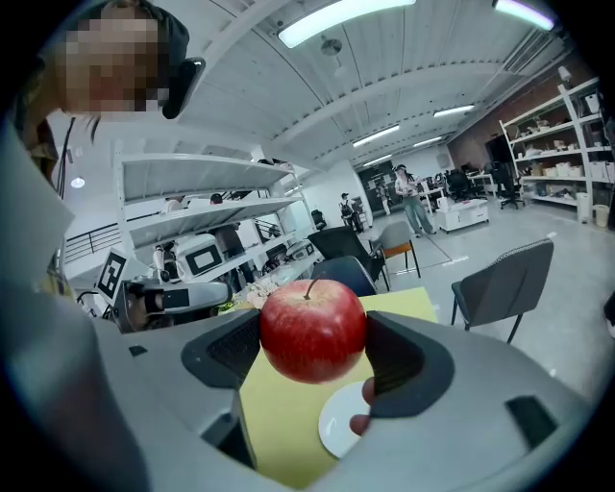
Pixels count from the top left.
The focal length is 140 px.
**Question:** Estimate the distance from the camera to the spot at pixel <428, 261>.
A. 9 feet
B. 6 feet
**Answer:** B

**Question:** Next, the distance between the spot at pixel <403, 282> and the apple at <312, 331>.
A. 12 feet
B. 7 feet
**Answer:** B

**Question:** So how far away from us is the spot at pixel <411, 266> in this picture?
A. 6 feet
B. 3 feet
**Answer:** A

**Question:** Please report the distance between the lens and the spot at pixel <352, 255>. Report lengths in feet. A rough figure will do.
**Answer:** 4 feet

